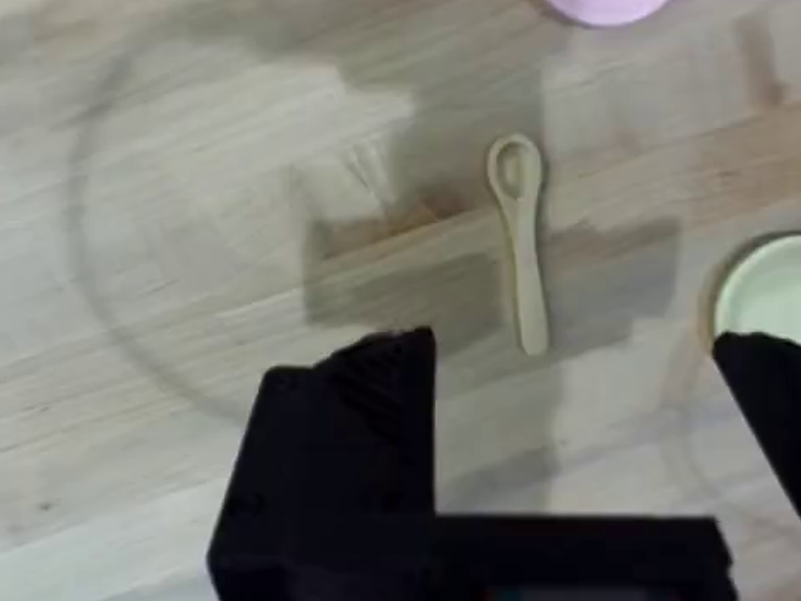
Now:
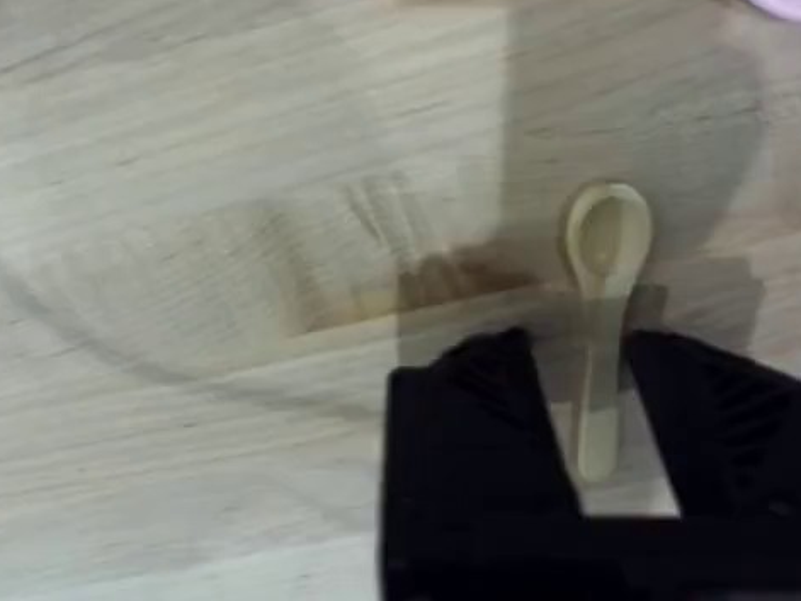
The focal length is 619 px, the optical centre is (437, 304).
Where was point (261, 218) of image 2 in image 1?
[289, 179]
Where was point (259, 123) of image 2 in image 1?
[286, 115]
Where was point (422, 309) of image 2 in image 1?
[401, 233]
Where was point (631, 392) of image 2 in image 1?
[550, 285]
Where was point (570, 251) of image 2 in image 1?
[492, 182]
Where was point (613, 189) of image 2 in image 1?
[511, 139]
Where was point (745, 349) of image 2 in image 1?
[620, 245]
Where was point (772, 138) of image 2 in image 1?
[604, 98]
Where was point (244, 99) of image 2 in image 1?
[276, 101]
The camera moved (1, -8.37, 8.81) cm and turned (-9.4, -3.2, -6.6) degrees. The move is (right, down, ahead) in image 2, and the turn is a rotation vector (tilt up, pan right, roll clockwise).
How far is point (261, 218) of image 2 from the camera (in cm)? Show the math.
Match in image 1: (289, 179)
Lens distortion: small
With the camera's turn undone = (289, 179) rotated by (9.4, 3.2, 6.6) degrees = (340, 56)
Disparity in y = 56 − 218 = -162 px
Pixels from centre = 56 − 304 = -248 px
Depth = (focal length × move down − pixels from centre × move ahead) ÷ disparity = (619 × (-8.37) − (-248) × 8.81) ÷ (-162) = (-5181.03 − (-2184.88)) ÷ (-162) = -2996.15 ÷ (-162) = 18.5 cm
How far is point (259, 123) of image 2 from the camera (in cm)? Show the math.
Match in image 1: (286, 115)
Lens distortion: small
With the camera's turn undone = (286, 115) rotated by (9.4, 3.2, 6.6) degrees = (343, -15)
Disparity in y = -15 − 123 = -138 px
Pixels from centre = -15 − 304 = -319 px
Depth = (focal length × move down − pixels from centre × move ahead) ÷ disparity = (619 × (-8.37) − (-319) × 8.81) ÷ (-138) = (-5181.03 − (-2810.39)) ÷ (-138) = -2370.64 ÷ (-138) = 17.2 cm
